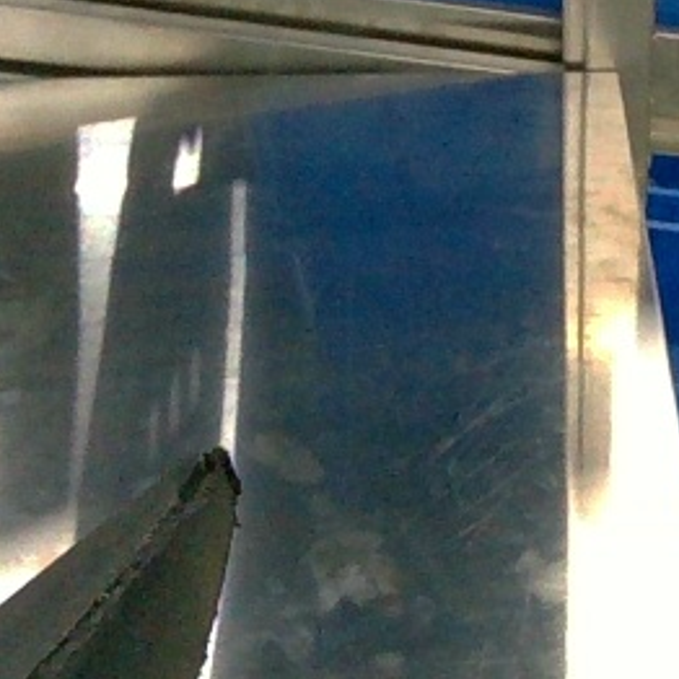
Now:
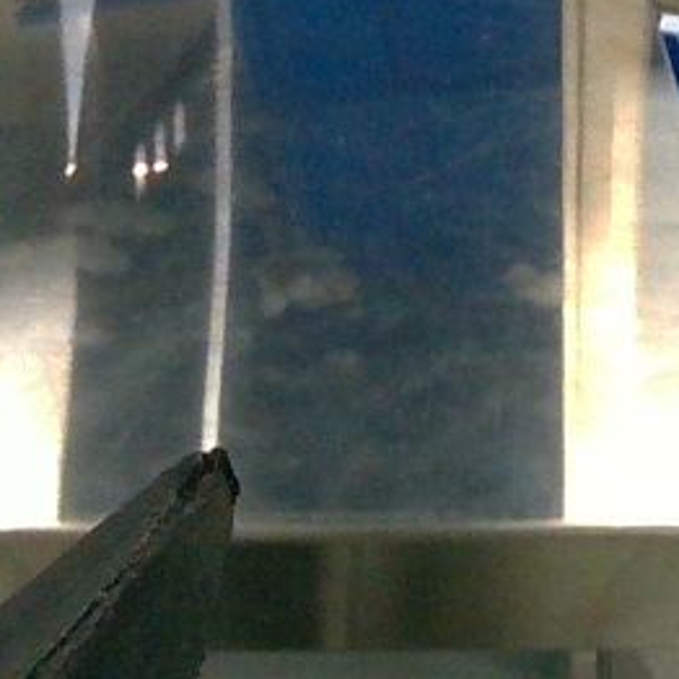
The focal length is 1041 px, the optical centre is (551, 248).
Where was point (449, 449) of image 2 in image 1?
out of view
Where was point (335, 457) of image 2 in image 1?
out of view
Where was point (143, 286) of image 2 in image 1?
hidden
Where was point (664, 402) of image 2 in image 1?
out of view
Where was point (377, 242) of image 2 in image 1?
[409, 522]
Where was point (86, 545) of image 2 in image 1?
on the gripper
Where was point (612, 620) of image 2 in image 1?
out of view
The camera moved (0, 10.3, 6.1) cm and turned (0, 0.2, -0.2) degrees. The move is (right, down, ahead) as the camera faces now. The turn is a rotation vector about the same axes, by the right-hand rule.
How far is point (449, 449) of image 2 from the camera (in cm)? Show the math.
In image 1: out of view, so can't triangulate
Depth by eye ≈ 23.5 cm
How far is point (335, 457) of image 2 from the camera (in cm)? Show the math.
In image 1: out of view, so can't triangulate
Depth by eye ≈ 23.3 cm
